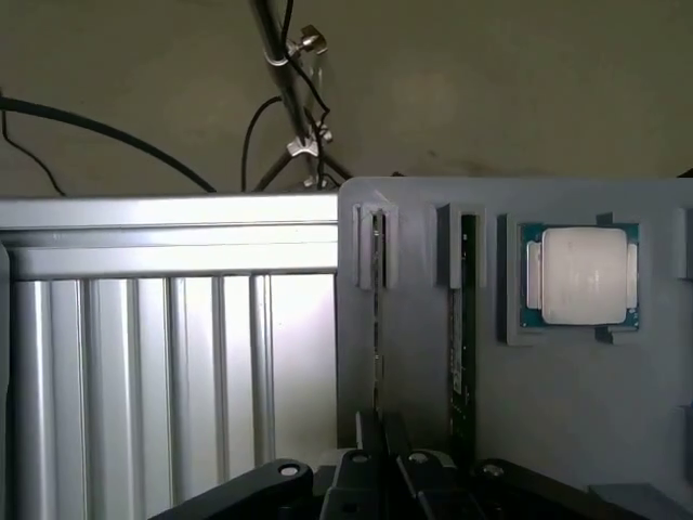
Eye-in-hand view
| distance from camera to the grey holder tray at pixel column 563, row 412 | 19.7 cm |
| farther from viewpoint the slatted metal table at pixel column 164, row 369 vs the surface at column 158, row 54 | The surface at column 158, row 54 |
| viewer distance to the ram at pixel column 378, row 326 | 19.5 cm |
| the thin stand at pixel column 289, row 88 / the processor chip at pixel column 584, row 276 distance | 34.8 cm |
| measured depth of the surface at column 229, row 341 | 20.1 cm |
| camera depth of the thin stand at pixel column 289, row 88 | 43.1 cm |
